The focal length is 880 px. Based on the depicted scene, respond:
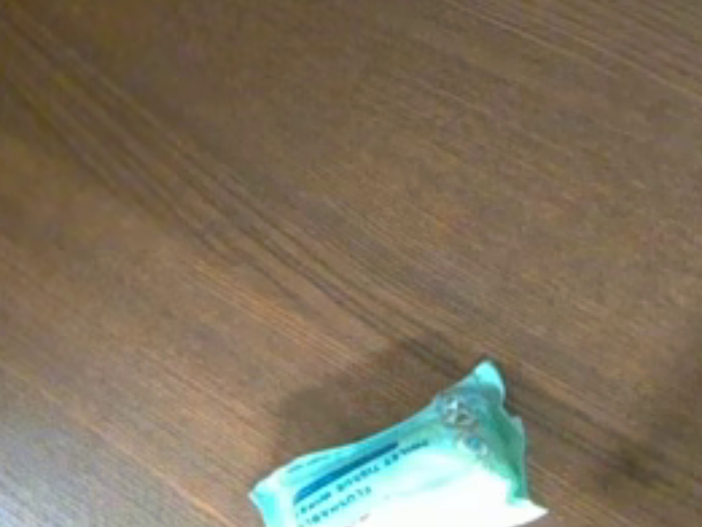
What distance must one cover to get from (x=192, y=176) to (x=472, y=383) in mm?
175

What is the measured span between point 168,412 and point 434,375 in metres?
0.127

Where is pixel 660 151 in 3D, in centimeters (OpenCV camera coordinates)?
(14.3, -5.2, 40.2)

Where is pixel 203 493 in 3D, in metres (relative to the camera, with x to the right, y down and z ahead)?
(-0.068, 0.104, 0.404)

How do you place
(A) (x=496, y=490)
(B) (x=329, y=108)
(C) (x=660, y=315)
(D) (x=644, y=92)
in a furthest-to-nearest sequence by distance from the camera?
(B) (x=329, y=108) → (D) (x=644, y=92) → (C) (x=660, y=315) → (A) (x=496, y=490)

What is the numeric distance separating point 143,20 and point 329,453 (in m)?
0.258

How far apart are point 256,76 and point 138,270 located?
0.116 m

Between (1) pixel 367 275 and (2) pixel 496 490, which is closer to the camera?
(2) pixel 496 490

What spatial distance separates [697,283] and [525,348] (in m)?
0.081

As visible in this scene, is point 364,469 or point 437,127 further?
point 437,127

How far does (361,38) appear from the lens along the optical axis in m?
0.444

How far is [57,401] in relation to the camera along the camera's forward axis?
1.402 ft

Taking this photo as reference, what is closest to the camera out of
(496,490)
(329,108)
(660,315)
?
(496,490)

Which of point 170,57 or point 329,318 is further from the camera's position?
point 170,57

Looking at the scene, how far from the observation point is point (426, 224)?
41.4 centimetres

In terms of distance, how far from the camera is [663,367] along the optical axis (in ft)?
1.245

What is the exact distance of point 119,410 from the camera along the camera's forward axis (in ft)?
1.381

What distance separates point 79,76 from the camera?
0.471m

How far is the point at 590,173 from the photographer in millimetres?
406

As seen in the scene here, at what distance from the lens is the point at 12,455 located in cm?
42.5

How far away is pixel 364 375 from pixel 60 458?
15.1 cm

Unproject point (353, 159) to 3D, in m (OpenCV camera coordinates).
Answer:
(0.001, -0.051, 0.429)

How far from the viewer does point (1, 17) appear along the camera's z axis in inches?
19.28
